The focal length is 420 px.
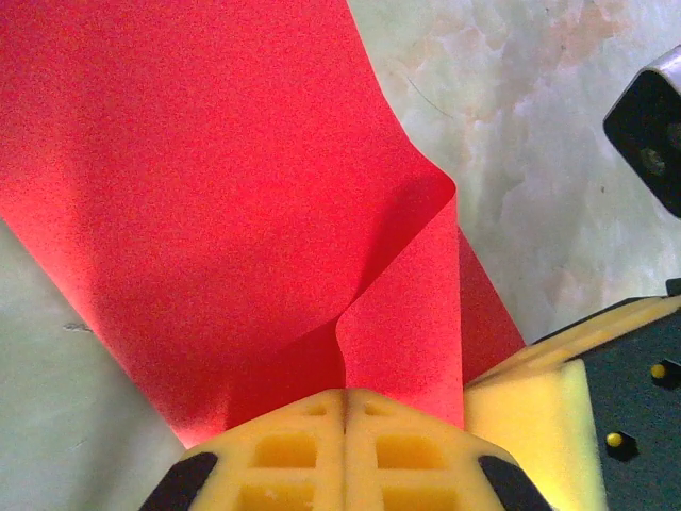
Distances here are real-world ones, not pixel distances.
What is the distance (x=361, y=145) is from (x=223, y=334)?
62mm

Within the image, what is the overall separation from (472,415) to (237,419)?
6.5cm

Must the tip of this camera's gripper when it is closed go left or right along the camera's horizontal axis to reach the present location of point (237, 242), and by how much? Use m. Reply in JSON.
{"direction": "left", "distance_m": 0.023}

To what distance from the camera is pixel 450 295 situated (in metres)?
0.115

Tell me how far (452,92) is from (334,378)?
106 millimetres

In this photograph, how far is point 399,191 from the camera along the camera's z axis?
4.66 inches

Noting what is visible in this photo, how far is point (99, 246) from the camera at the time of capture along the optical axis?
74 millimetres

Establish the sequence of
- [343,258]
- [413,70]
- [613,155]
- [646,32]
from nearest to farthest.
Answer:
[343,258], [413,70], [613,155], [646,32]

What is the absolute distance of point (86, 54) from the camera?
0.078m

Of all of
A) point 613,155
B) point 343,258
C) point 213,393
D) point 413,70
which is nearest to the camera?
point 213,393

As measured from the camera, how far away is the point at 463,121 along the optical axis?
146 mm

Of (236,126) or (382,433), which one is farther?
(236,126)

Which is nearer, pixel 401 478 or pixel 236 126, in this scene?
pixel 401 478

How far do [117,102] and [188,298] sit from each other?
1.58 inches

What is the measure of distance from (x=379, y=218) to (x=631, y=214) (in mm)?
178

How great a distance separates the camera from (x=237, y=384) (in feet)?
0.279

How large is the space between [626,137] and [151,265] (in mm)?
149

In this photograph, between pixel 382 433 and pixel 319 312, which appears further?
pixel 319 312

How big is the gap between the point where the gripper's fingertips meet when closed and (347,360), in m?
0.006

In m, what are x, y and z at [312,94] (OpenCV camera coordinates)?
(-0.007, -0.042, 0.108)

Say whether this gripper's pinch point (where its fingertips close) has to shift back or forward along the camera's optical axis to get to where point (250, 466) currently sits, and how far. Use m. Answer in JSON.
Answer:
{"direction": "back", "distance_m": 0.032}

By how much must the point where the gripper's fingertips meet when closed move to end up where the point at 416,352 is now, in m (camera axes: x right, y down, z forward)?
(0.018, -0.005, 0.010)

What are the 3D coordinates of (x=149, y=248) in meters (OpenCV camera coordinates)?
(-0.036, -0.001, 0.079)

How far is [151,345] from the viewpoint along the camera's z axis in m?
0.077

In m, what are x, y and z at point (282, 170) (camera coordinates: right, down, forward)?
(-0.014, -0.020, 0.099)

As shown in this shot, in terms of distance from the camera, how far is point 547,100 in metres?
0.185

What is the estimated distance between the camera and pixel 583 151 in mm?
197
